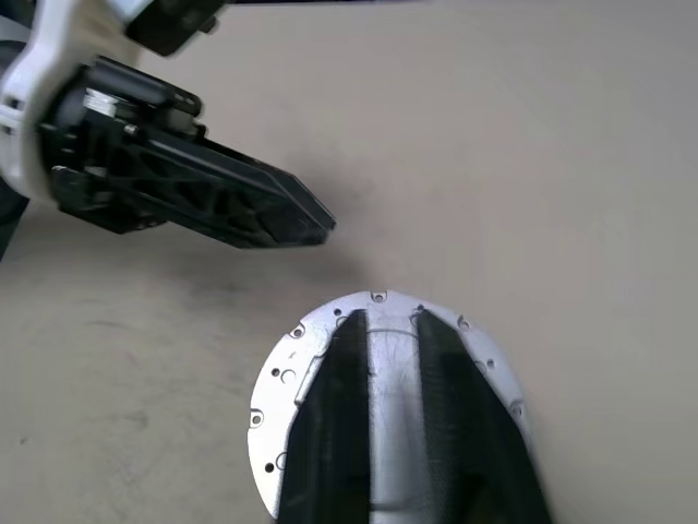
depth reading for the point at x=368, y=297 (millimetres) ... 132
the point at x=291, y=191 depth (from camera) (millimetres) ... 142
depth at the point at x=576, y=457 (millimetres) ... 168
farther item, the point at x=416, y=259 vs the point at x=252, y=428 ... point at x=416, y=259
